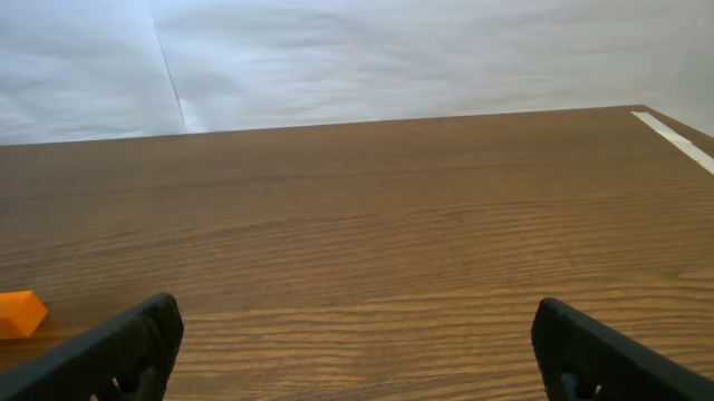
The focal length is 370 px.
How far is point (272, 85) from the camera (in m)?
0.578
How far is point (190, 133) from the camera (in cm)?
61.4
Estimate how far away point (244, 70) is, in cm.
56.2
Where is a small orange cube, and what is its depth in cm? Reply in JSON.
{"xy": [18, 312], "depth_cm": 28.3}
